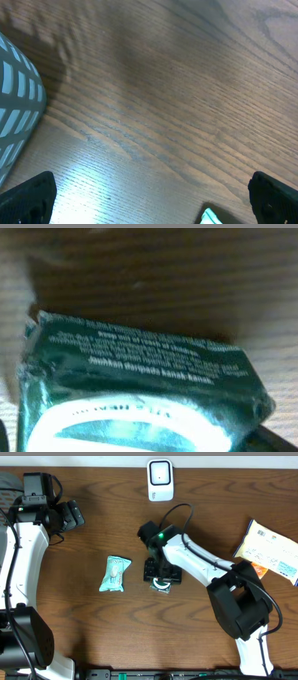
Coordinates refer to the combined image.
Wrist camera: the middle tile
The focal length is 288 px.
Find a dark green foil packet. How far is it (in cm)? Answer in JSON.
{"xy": [135, 397], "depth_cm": 6.4}
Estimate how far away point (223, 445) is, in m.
0.071
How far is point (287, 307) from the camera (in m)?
0.081
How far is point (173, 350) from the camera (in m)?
0.076
